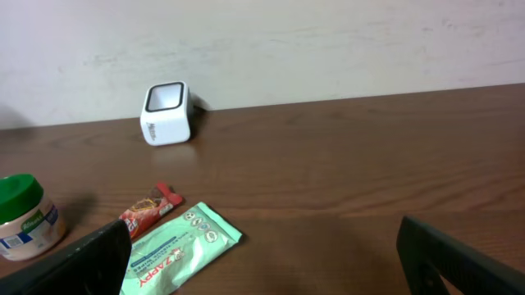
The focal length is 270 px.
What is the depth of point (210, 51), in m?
0.554
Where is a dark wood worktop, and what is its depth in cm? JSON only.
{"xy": [370, 164], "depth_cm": 38.7}
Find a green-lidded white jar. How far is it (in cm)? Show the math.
Pixel: (24, 217)
Endpoints: (32, 175), (32, 257)
Apparent size = 257 - 175 = 82 px
Actual size ~ 9.4 cm
Distance from the camera = focal length * actual size / apparent size = 270 * 9.4 / 82 = 31.0 cm
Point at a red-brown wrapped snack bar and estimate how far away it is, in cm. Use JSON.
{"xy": [149, 208], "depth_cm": 33.2}
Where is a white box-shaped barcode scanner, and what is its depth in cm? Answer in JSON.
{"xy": [166, 112], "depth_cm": 48.2}
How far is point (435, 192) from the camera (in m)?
0.323
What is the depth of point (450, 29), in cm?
51.5
